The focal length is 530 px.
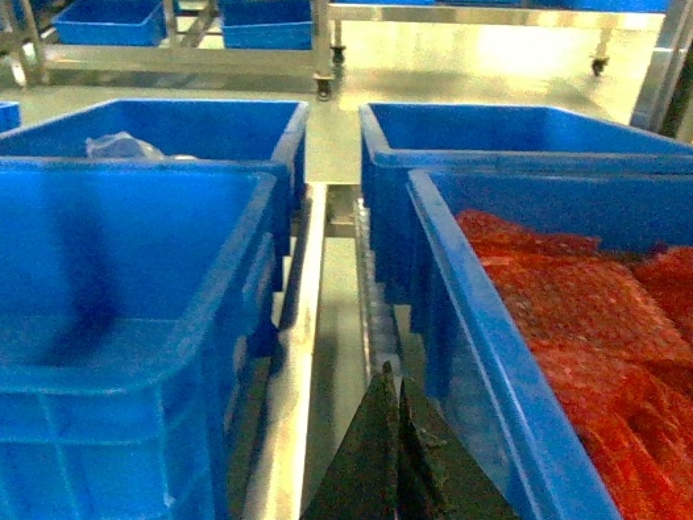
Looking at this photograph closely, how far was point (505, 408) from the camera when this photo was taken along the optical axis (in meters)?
0.198

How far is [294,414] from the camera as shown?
407 millimetres

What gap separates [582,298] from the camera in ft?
1.367

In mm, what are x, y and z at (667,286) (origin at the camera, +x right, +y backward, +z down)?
(268, -447, 22)

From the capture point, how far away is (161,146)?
928 mm

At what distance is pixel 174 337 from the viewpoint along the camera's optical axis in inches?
8.66

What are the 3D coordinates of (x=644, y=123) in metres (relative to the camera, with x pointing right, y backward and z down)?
(0.435, -0.785, -0.200)

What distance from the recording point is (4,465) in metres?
0.204

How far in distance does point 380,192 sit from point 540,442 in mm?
402

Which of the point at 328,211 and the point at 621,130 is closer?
the point at 621,130

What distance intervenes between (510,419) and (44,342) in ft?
1.572

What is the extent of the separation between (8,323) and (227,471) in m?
0.351

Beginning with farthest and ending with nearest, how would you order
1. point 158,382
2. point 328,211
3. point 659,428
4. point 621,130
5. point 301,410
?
point 328,211 > point 621,130 > point 301,410 > point 659,428 > point 158,382

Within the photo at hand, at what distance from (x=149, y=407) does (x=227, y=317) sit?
0.285 feet

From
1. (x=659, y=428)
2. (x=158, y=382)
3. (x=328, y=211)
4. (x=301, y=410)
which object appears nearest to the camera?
(x=158, y=382)

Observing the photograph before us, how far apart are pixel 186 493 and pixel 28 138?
0.597 meters

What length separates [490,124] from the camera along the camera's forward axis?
0.953 metres

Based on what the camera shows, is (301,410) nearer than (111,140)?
Yes

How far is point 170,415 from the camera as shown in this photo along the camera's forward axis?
20.9cm

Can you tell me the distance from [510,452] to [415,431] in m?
0.121

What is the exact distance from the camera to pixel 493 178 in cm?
50.3

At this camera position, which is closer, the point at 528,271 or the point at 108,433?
the point at 108,433

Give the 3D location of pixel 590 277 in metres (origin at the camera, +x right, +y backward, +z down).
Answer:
(0.199, -0.435, 0.014)
